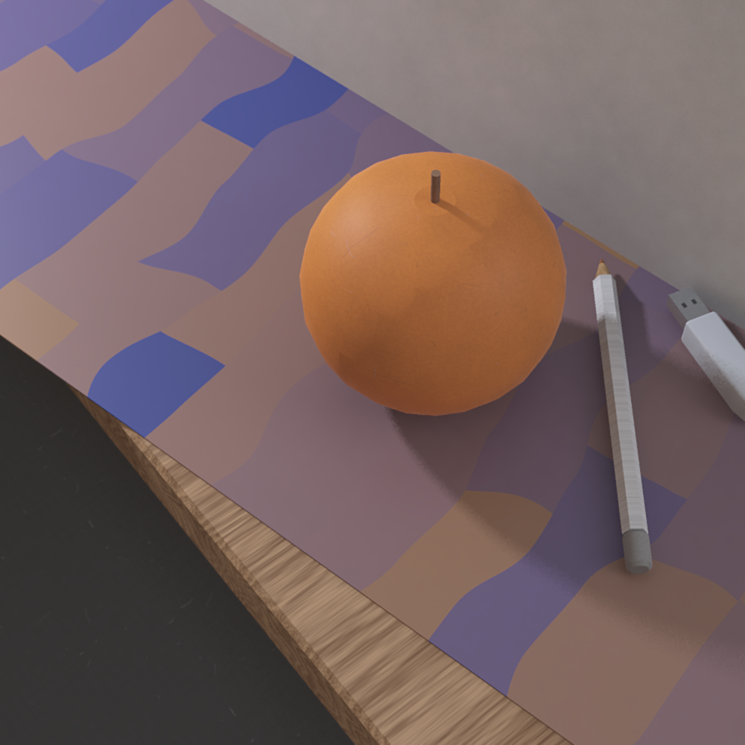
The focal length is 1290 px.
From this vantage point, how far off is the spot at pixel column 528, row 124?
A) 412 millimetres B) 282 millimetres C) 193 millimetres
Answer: A
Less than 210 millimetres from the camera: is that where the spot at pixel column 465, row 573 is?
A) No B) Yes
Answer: A
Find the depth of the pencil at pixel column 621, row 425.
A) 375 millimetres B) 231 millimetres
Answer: A
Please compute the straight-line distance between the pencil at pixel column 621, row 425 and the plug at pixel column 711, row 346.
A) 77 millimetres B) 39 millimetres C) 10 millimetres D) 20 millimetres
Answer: B
